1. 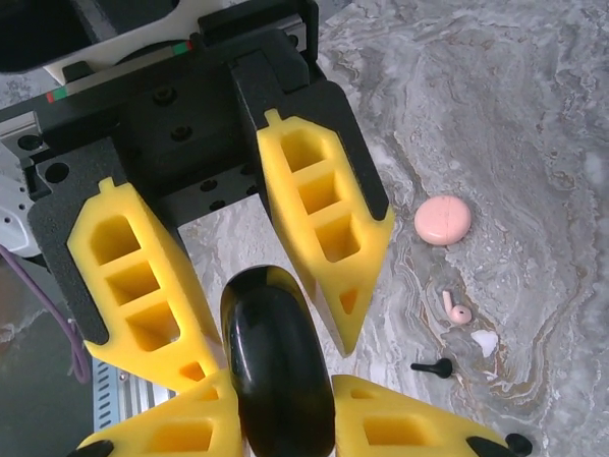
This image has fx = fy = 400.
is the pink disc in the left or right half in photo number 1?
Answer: Right
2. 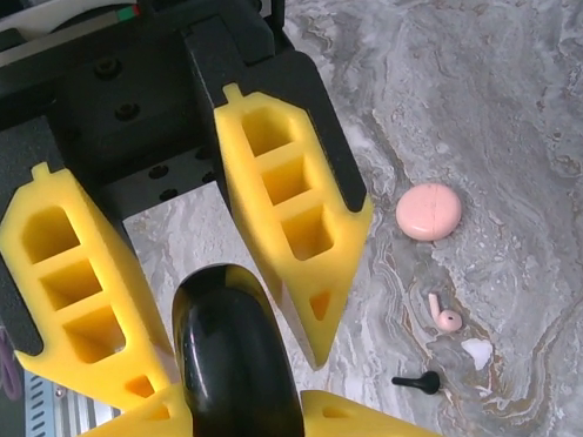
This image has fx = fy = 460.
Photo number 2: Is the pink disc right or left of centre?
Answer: Right
